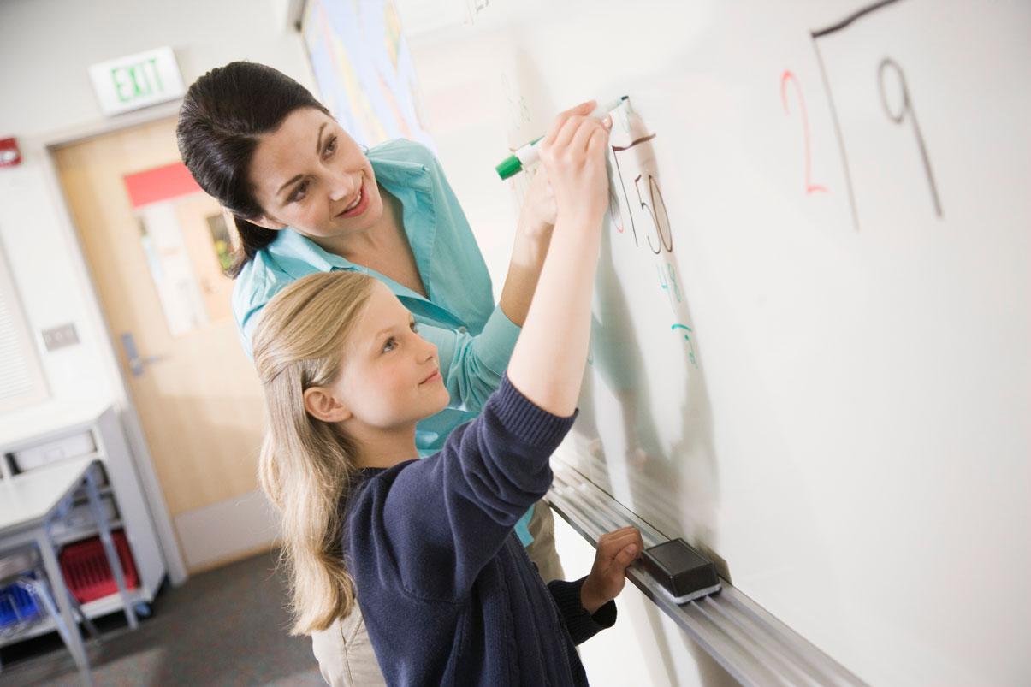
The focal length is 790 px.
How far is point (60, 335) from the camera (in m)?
3.723
